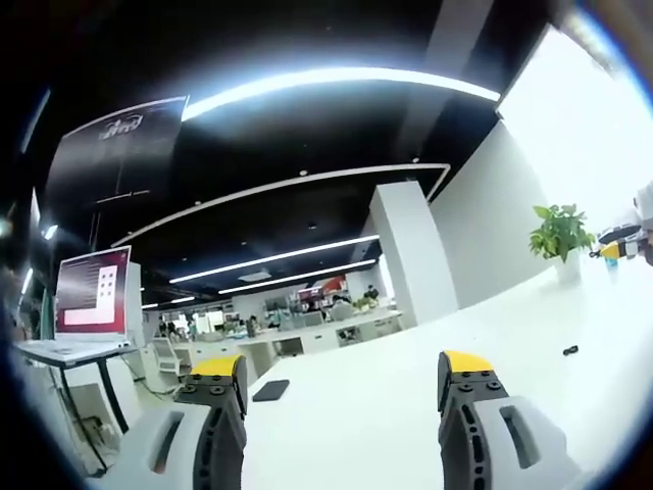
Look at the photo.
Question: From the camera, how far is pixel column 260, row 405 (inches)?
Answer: ~15.7 inches.

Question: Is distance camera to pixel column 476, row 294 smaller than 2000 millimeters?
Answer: No.

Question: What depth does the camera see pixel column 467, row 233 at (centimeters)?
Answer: ~280.7 centimeters.

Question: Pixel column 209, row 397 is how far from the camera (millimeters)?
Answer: ~62 millimeters.

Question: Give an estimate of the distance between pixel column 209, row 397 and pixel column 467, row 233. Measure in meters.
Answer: ~3.441 meters.

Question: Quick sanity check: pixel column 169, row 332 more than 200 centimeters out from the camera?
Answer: Yes.

